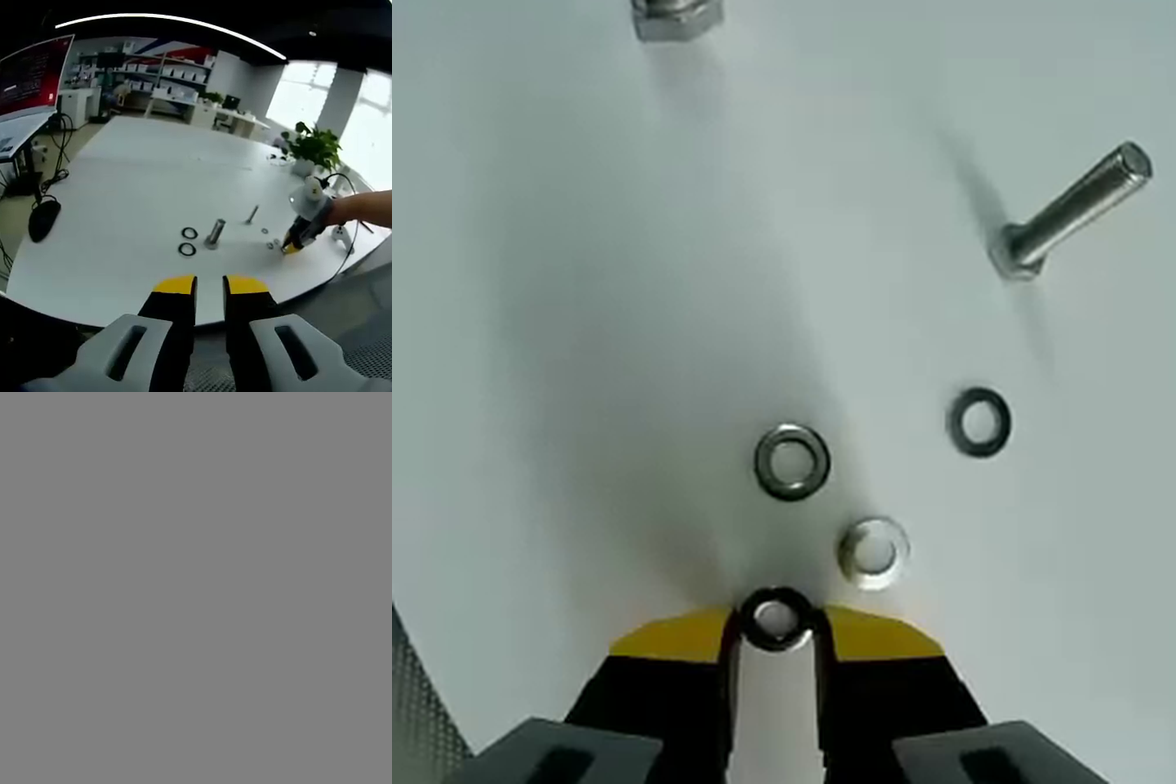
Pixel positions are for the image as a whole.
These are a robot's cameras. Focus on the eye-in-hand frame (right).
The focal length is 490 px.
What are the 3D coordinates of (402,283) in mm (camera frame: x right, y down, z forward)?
(-127, -37, 126)

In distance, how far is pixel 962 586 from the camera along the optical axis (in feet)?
0.415

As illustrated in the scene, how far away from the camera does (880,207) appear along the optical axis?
5.25 inches

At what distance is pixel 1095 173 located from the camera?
0.085m

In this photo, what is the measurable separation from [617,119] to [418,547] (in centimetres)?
15.1

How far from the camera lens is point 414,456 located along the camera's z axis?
0.122 meters

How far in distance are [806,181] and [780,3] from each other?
0.081 meters

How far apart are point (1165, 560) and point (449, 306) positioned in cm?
25.6

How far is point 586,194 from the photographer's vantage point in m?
0.131

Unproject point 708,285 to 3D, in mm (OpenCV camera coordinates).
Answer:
(-20, -29, 130)

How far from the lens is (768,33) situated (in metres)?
0.137

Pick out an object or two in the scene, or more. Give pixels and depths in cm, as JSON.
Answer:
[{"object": "small dark washer", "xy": [778, 619], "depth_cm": 12.3}, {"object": "round white table", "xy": [558, 301], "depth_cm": 12.8}]

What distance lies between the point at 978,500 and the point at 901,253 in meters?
0.072

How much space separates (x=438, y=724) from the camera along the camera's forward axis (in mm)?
121

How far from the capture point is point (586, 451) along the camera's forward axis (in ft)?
0.411
